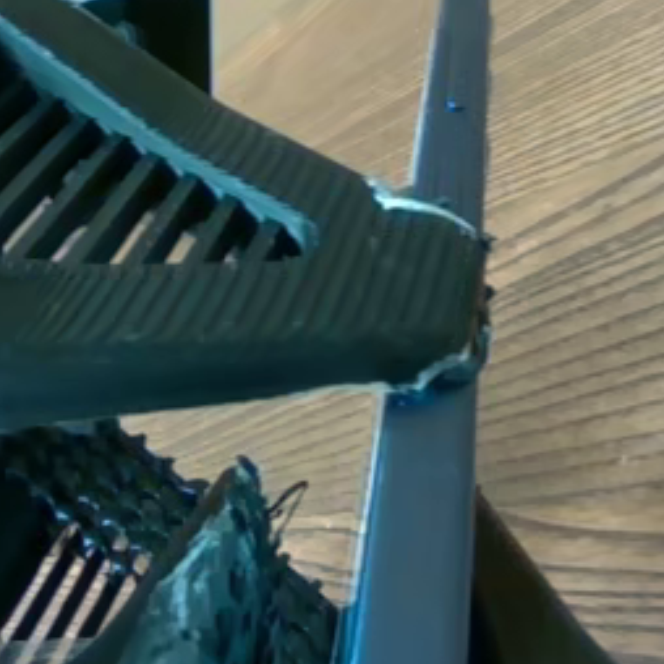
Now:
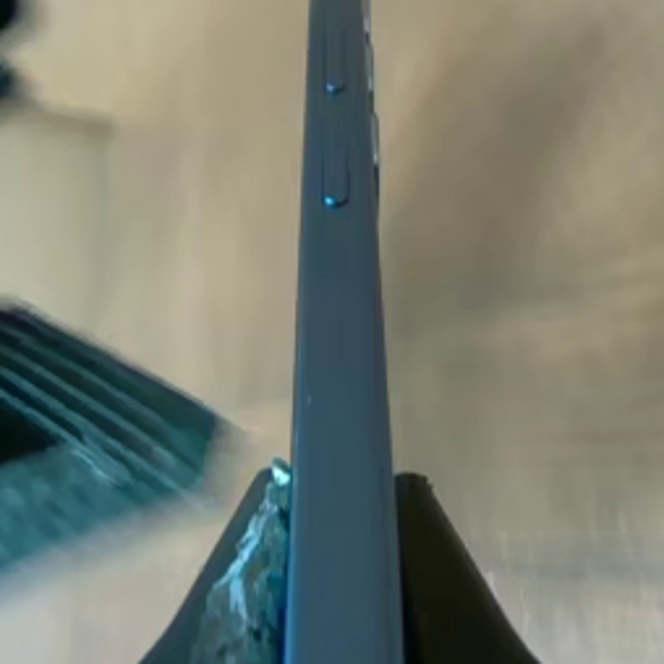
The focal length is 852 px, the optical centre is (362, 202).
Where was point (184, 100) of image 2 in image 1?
hidden
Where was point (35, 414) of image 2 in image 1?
moved
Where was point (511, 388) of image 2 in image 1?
hidden
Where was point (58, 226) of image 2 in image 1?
out of view
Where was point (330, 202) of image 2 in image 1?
moved
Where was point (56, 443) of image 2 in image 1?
moved
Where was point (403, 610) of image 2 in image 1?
on the gripper
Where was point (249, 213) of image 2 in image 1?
hidden
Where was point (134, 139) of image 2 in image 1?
hidden
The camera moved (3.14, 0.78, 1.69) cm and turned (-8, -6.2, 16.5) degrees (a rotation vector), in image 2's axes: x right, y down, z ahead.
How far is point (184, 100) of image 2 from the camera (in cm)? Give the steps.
In image 1: hidden, so can't triangulate
Depth by eye: about 72.5 cm
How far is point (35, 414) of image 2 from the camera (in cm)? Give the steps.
In image 1: it moved, so can't triangulate
Depth by eye: about 17.1 cm
